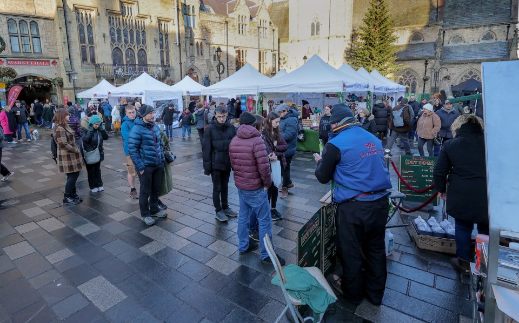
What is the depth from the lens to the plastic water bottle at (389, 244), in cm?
376.2
